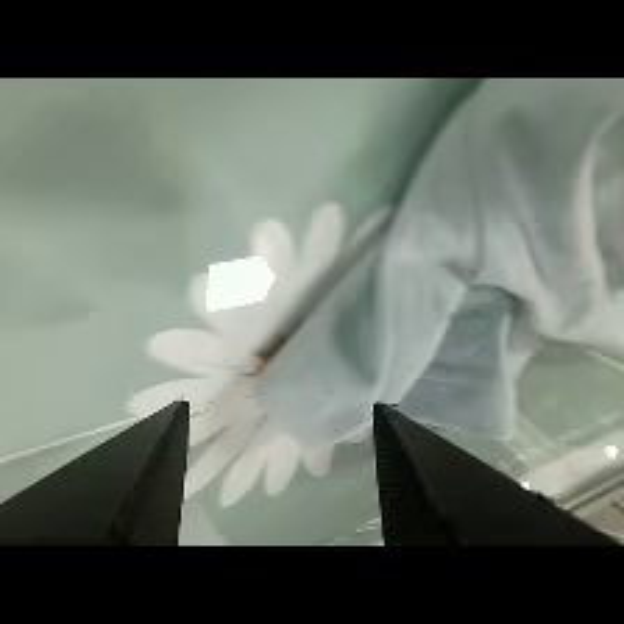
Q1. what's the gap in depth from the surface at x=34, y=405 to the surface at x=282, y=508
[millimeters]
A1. Along the optical axis, the surface at x=282, y=508 is offset behind the surface at x=34, y=405 by 88 mm.

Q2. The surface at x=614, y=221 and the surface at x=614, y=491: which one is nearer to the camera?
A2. The nearer to the camera, of the surface at x=614, y=221 and the surface at x=614, y=491, is the surface at x=614, y=221.

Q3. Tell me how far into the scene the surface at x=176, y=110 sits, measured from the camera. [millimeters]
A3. Relative to the camera, the surface at x=176, y=110 sits at a depth of 163 mm.

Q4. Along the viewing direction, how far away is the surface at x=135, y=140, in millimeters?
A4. The camera sees the surface at x=135, y=140 at a depth of 161 mm.

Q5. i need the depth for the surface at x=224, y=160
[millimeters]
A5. From where the picture was taken, the surface at x=224, y=160 is about 177 mm away.

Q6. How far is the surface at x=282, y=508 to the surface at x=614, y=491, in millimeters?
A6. In the real scene, the surface at x=282, y=508 and the surface at x=614, y=491 are separated by 276 mm, point to point.

